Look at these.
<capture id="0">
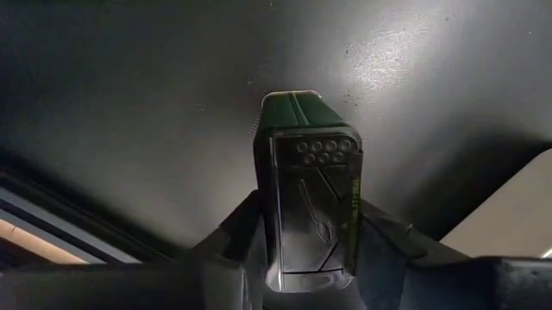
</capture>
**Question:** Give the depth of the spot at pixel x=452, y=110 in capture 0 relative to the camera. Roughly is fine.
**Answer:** 165 millimetres

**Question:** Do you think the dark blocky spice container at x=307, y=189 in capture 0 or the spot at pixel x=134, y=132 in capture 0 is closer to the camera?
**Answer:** the dark blocky spice container at x=307, y=189 in capture 0

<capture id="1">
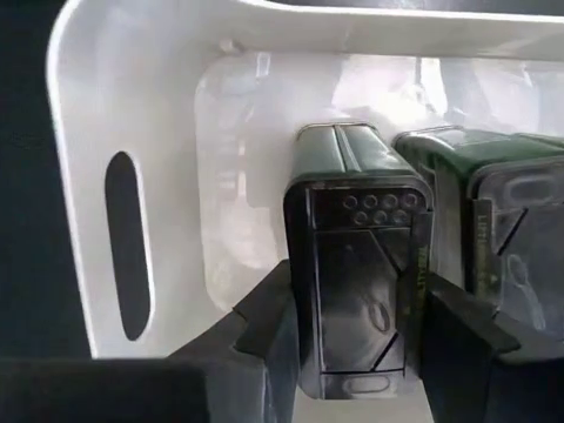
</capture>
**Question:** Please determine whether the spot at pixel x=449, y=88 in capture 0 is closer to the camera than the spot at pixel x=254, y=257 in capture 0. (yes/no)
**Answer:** no

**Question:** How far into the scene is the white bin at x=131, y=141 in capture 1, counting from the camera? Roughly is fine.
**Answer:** 115 millimetres

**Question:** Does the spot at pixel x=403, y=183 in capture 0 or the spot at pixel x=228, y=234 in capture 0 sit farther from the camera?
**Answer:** the spot at pixel x=403, y=183 in capture 0

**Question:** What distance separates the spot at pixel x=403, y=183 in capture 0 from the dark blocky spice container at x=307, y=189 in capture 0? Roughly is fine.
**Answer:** 121 millimetres

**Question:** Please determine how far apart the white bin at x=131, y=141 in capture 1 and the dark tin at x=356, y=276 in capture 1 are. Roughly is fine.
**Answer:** 76 millimetres

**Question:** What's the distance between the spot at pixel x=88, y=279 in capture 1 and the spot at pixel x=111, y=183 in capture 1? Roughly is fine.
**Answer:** 46 millimetres

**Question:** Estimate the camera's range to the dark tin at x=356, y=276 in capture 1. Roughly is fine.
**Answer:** 83 millimetres

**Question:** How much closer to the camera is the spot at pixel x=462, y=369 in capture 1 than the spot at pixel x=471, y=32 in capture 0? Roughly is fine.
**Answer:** 83 millimetres

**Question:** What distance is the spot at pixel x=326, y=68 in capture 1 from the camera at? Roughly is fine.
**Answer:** 157 millimetres

